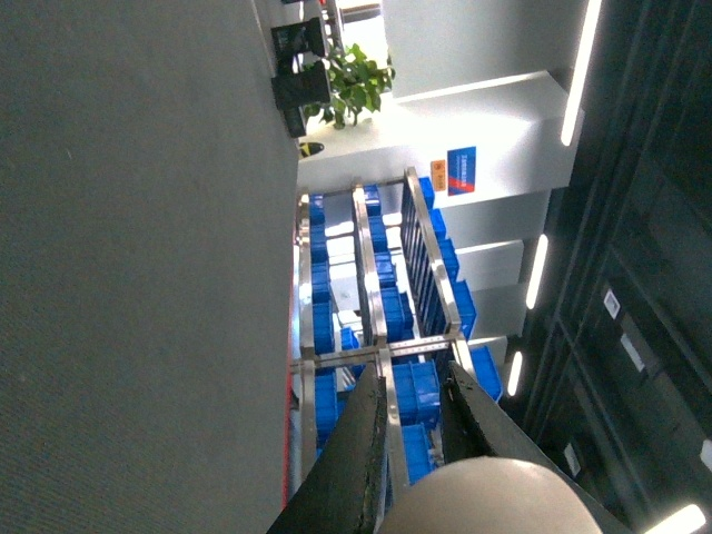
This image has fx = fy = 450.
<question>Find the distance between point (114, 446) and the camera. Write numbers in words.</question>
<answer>Eleven inches</answer>
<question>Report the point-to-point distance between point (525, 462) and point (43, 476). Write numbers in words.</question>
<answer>Ten inches</answer>
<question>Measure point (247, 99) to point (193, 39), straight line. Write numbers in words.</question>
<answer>Ten inches</answer>
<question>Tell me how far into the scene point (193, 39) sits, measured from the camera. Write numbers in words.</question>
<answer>Twenty-two inches</answer>
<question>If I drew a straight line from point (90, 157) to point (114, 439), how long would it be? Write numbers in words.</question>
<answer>Eight inches</answer>
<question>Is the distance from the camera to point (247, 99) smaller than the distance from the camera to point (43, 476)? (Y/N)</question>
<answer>N</answer>
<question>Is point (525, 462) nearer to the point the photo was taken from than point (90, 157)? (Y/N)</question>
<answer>Y</answer>
